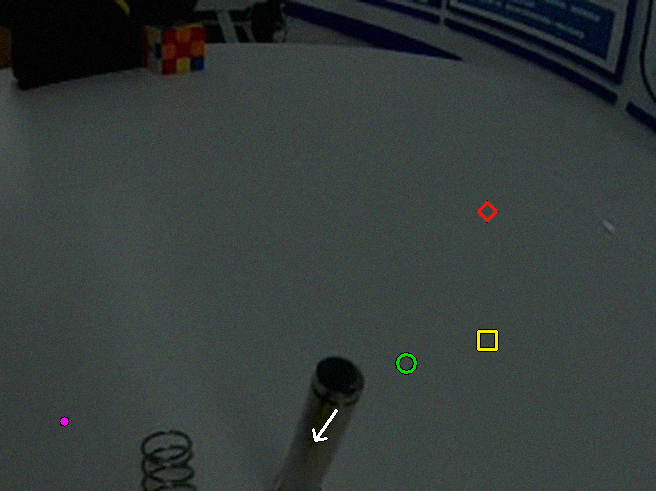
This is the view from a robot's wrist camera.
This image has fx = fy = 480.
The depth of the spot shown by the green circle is 0.188 metres.
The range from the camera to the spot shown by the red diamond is 0.324 metres.
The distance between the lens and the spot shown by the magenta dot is 0.131 metres.
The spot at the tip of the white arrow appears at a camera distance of 0.103 metres.
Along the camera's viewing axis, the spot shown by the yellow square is 0.211 metres out.
